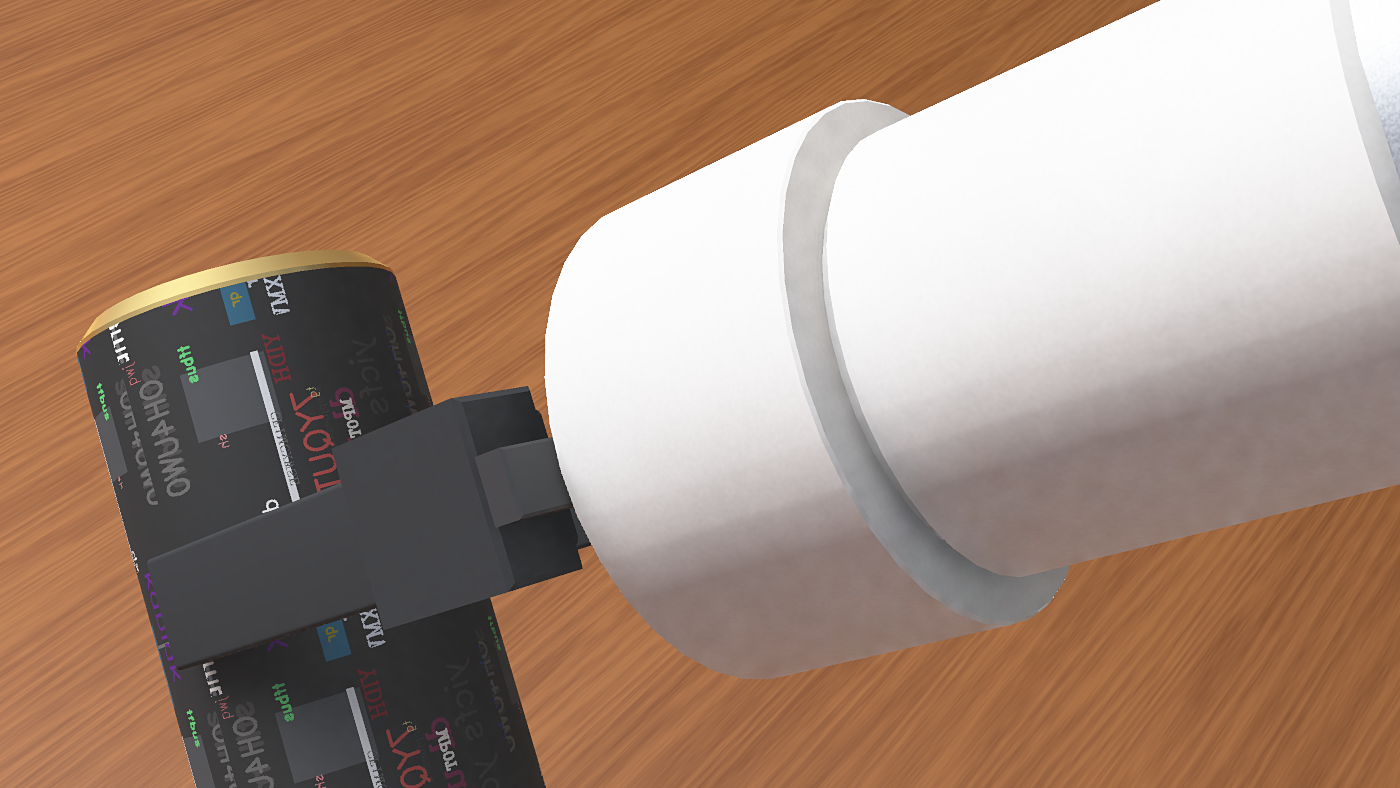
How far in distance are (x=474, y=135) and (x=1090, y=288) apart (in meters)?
1.00

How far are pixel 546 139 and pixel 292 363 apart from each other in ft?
2.82

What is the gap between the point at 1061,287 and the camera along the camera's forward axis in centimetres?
18.8

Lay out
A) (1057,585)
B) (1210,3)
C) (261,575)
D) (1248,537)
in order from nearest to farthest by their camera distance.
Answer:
1. (1210,3)
2. (1057,585)
3. (261,575)
4. (1248,537)

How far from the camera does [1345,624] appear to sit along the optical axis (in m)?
0.76

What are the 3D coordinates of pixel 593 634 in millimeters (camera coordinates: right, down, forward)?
(-51, 115, 760)

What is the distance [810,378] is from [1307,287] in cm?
6.2

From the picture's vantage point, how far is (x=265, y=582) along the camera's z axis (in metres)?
0.27

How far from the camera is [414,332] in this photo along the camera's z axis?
0.96 metres

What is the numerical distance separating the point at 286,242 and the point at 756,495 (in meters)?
0.88

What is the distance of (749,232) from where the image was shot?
0.703 ft

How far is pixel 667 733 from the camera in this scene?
0.71 m

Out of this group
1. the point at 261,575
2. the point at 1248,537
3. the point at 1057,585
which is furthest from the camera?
the point at 1248,537

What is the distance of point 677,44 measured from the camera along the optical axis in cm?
126.1

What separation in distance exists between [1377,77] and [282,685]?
21.4cm

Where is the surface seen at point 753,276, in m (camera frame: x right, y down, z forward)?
(0.007, -0.016, 0.210)

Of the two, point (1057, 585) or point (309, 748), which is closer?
point (1057, 585)

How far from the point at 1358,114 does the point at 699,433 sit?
9.1cm

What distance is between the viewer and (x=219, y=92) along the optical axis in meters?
1.21

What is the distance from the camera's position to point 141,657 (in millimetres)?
752

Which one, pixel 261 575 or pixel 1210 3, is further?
pixel 261 575

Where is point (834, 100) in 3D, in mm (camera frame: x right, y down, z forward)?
(100, -219, 1183)
